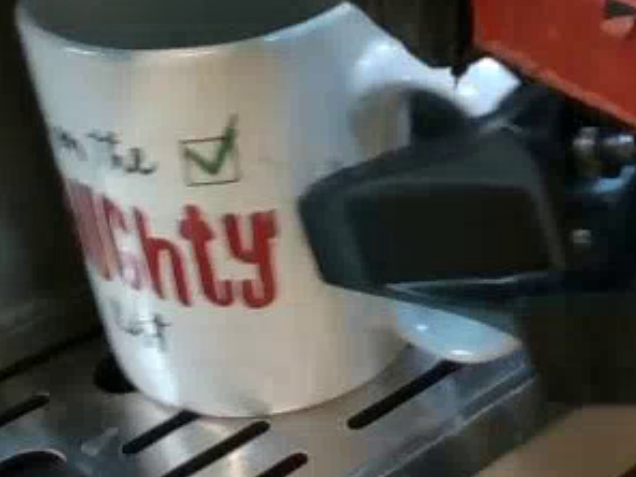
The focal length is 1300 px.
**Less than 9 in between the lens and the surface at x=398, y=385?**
No.

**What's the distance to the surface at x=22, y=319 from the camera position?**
34.5 cm.

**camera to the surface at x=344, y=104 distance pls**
27.5 cm.

